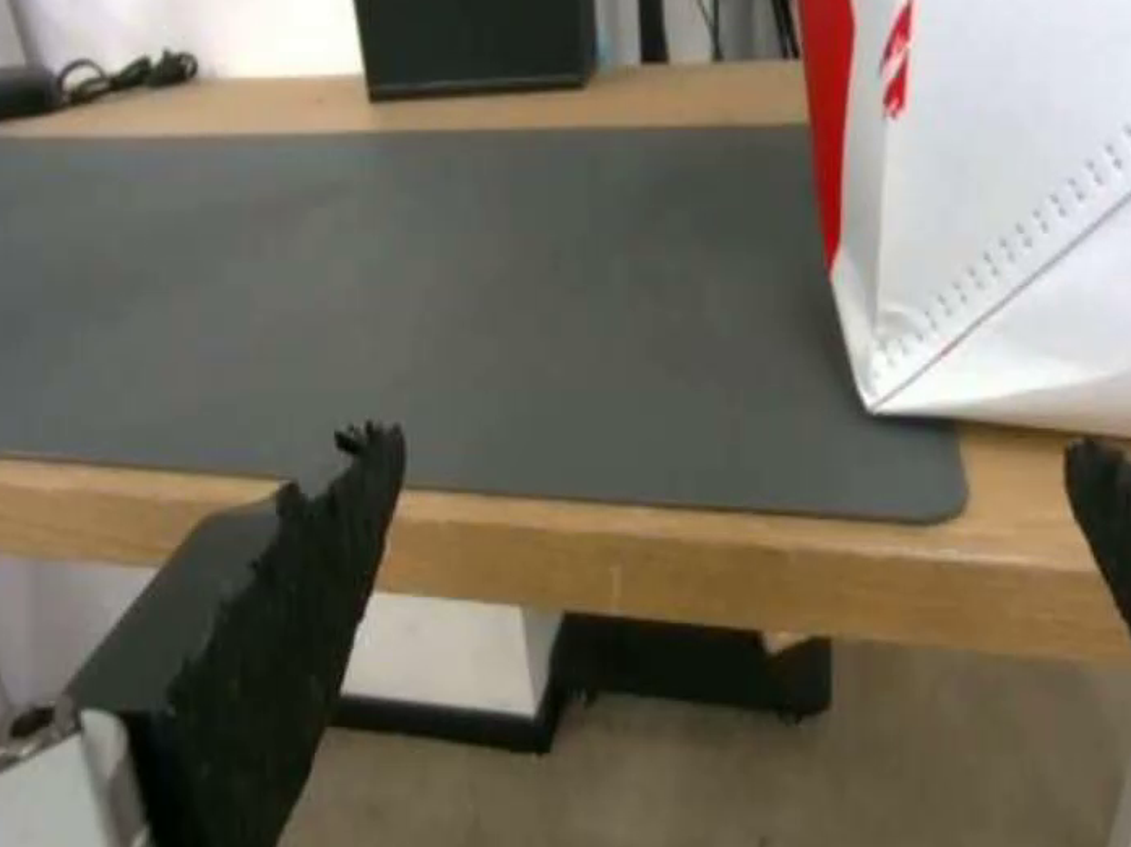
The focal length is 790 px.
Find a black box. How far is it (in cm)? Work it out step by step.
Pixel: (456, 18)
Edge pixels: (360, 25), (593, 9)
Apparent size = √((593 - 360)² + (25 - 9)²) = 234 px
Real size ≈ 20.8 cm
Depth = focal length × real size / apparent size = 790 × 20.8 / 234 = 70.2 cm
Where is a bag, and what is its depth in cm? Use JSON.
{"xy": [1128, 107], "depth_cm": 19.0}
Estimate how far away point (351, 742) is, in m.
1.357
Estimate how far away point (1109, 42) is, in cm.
18.8
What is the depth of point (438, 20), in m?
0.699
